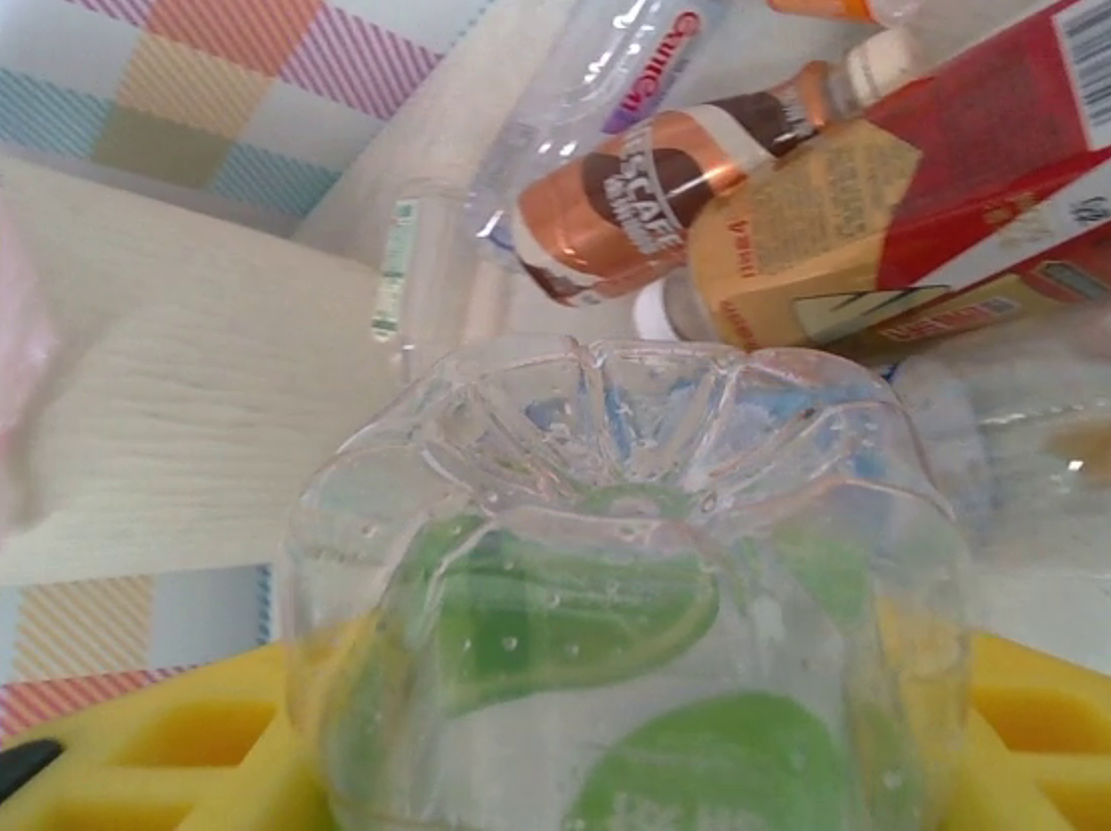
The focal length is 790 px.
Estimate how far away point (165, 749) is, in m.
0.064
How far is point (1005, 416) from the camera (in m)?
0.230
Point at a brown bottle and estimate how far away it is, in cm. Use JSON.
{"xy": [597, 227], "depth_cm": 29.8}
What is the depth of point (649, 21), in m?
0.321
